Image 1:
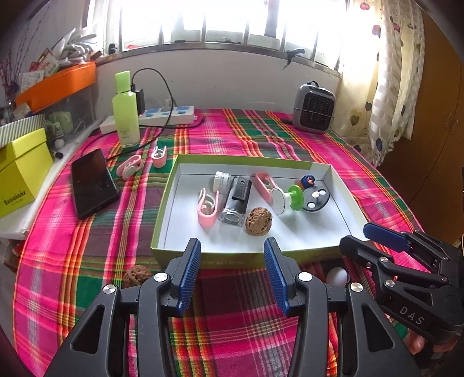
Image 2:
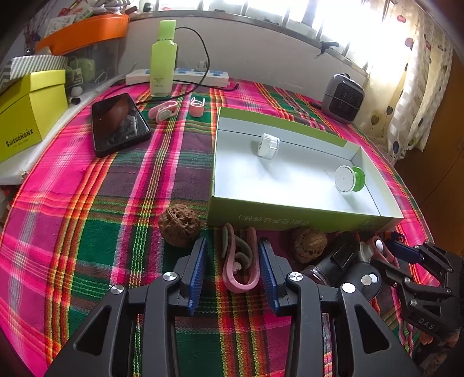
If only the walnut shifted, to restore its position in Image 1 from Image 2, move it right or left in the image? right
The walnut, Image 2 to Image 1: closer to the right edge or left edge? right edge
